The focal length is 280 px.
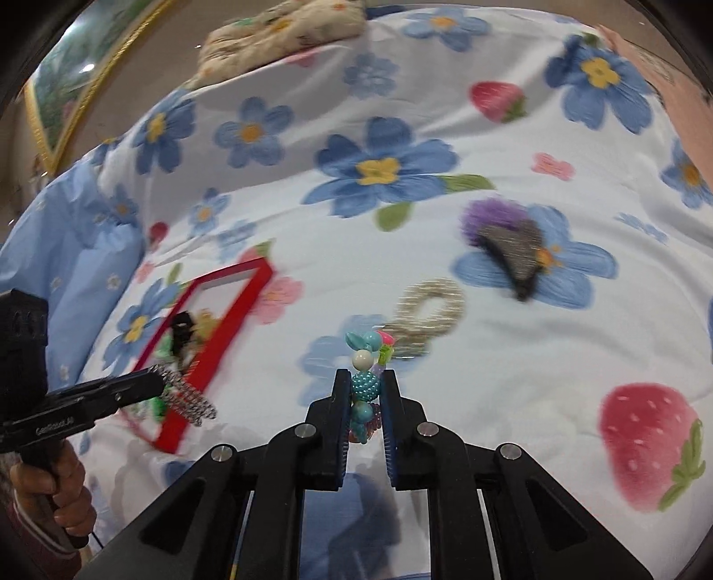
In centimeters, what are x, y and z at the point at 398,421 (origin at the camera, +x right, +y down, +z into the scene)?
(1.2, 4.0, 8.8)

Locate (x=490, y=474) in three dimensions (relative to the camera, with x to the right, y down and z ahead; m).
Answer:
(0.038, 0.050, 0.064)

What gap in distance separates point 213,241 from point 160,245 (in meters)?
0.274

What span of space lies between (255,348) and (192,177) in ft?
1.771

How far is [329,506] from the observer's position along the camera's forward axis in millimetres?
130

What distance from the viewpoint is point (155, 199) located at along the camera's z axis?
577mm

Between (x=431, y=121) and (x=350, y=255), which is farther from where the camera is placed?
(x=431, y=121)

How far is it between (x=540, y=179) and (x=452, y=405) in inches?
14.73

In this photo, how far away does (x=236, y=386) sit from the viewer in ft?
0.841

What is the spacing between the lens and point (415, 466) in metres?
0.068

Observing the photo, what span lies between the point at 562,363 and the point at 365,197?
0.371 metres

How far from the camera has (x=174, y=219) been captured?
2.043ft

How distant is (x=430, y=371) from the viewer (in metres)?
0.202

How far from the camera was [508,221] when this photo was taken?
0.250 metres

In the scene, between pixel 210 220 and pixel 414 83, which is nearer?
pixel 414 83

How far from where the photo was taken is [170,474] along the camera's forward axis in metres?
0.161

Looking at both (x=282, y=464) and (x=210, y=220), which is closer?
(x=282, y=464)
